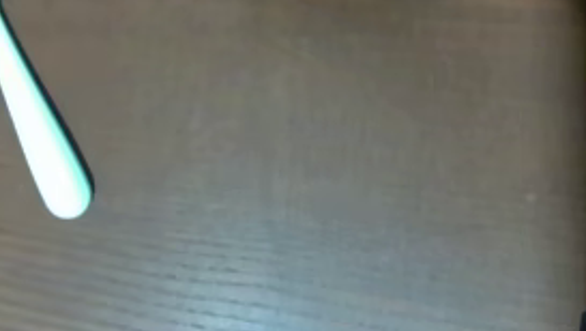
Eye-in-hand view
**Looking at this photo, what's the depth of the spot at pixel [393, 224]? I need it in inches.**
About 12.4 in

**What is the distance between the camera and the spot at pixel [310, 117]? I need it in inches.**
About 12.4 in

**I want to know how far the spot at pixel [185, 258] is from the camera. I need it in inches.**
About 12.6 in

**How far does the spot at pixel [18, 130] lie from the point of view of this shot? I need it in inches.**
About 12.5 in

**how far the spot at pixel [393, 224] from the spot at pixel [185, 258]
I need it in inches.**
About 3.7 in

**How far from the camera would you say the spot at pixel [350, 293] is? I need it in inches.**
About 12.5 in

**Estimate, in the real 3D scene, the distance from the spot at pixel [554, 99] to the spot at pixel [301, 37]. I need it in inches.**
About 4.5 in

